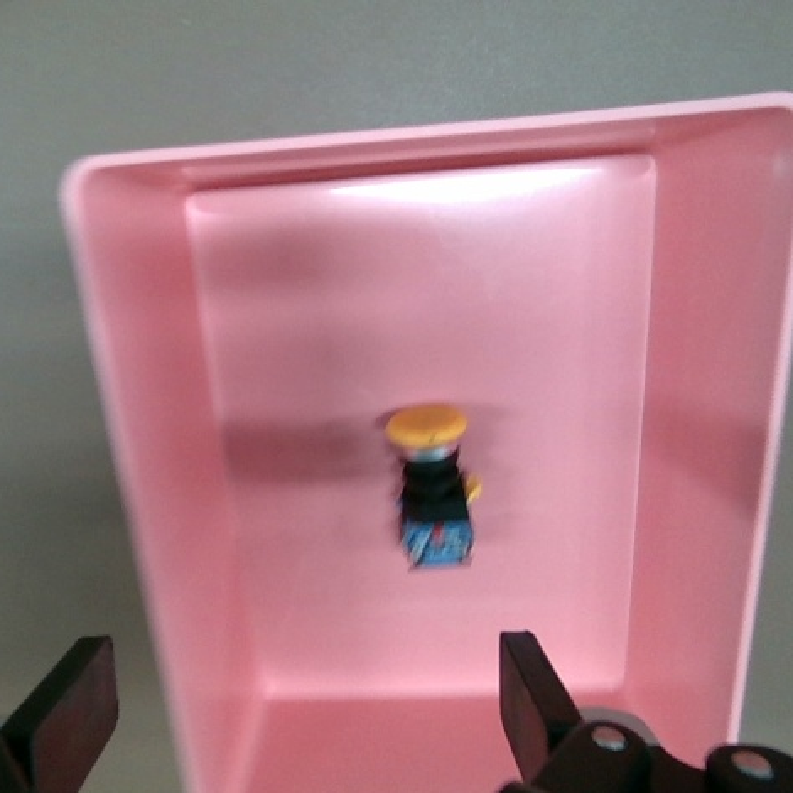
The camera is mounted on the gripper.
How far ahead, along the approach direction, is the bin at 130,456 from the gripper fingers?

9.7 centimetres more.

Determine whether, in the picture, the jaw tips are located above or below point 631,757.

The jaw tips appear above point 631,757 in the picture.

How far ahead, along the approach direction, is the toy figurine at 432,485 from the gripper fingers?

16.5 centimetres more.

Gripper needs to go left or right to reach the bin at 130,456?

The bin at 130,456? left.

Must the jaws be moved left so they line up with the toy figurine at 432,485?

no

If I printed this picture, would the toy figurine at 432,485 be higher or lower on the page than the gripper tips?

In the picture, the toy figurine at 432,485 appears higher than the gripper tips.

